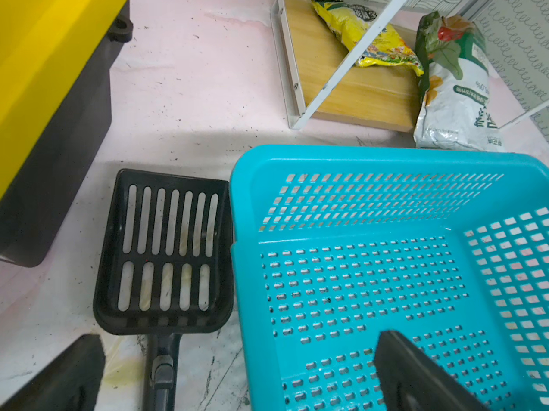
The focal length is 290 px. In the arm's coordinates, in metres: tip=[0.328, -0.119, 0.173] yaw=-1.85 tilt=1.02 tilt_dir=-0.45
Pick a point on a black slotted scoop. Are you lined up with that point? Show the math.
Black slotted scoop: at (166, 273)
Going straight down, the gripper lands at: (186, 359)
Offset right in the image: about -0.023 m
Offset up in the image: about 0.059 m
Image right, in the arm's axes = (cos(yaw), sin(yaw)) = (cos(-1.85), sin(-1.85)) = (-0.276, -0.961)
Image up, in the arm's axes = (-sin(yaw), cos(yaw)) = (0.961, -0.276)
Move = offset right * image right + offset up * image up = -0.023 * (-0.276, -0.961) + 0.059 * (0.961, -0.276) = (0.063, 0.006) m
Goal = tip + move = (0.328, -0.119) + (0.063, 0.006) = (0.391, -0.113) m
Distance to move = sqrt(0.063^2 + 0.006^2) = 0.063 m
Lined up (within 0.02 m)? 0.063 >= 0.02, so no
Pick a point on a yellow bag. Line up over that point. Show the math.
Yellow bag: at (347, 18)
Going straight down, the gripper lands at: (186, 359)
Offset right in the image: about 0.162 m
Offset up in the image: about 0.357 m
Image right, in the arm's axes = (cos(yaw), sin(yaw)) = (cos(-1.85), sin(-1.85)) = (-0.276, -0.961)
Image up, in the arm's axes = (-sin(yaw), cos(yaw)) = (0.961, -0.276)
Move = offset right * image right + offset up * image up = 0.162 * (-0.276, -0.961) + 0.357 * (0.961, -0.276) = (0.298, -0.254) m
Goal = tip + move = (0.328, -0.119) + (0.298, -0.254) = (0.626, -0.373) m
Distance to move = sqrt(0.298^2 + (-0.254)^2) = 0.392 m
Lined up already (within 0.02 m)? 0.392 >= 0.02, so no
